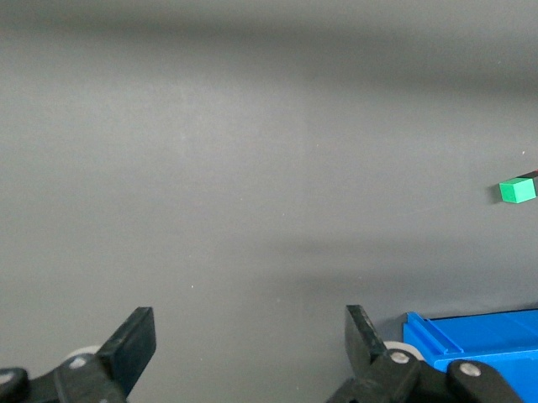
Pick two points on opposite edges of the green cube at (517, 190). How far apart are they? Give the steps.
Actual size ≈ 4.4 cm
Endpoints: (514, 178), (520, 202)
Size in the image = √((520 − 514)² + (202 − 178)²) = 25 px
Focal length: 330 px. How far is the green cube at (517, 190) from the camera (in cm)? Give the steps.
Depth = focal length × actual size / size in the image = 330 × 4.4 / 25 = 58.1 cm
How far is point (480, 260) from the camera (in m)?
0.609
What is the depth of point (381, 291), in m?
0.608
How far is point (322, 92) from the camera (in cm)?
56.0
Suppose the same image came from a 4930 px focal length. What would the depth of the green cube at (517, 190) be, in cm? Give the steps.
Depth = focal length × actual size / size in the image = 4930 × 4.4 / 25 = 867.7 cm
